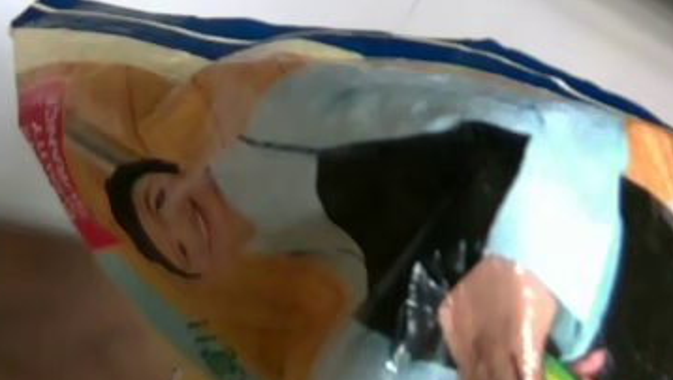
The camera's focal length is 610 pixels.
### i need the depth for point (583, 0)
16.0 in

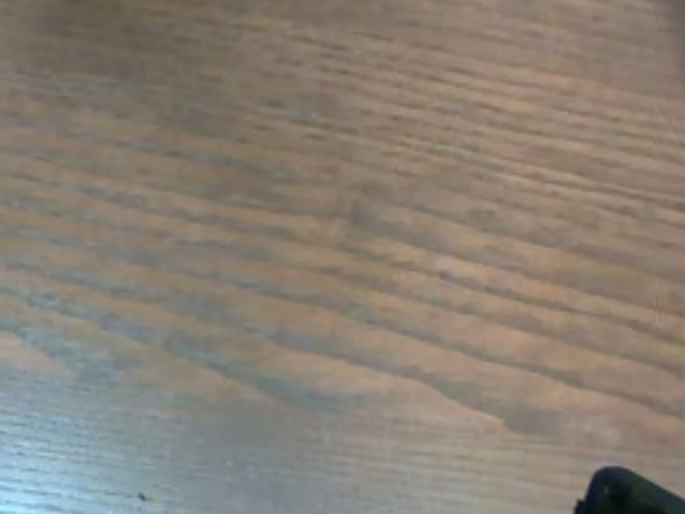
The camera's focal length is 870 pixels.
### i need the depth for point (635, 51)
14.3 in

